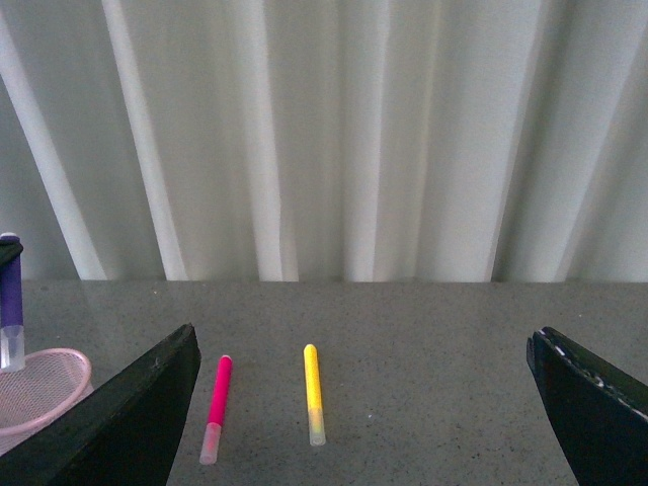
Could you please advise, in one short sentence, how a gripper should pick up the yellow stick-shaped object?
Grip it gently around the middle, with the fingers closing across its narrow width.
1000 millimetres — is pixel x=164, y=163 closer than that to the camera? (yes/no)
Yes.
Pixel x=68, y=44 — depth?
507 millimetres.
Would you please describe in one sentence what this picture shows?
Dark gripper fingers frame a grey surface with marker-like sticks lying on it, a pale pink mesh container at the left with a purple stick held above it, and a light curtain behind.
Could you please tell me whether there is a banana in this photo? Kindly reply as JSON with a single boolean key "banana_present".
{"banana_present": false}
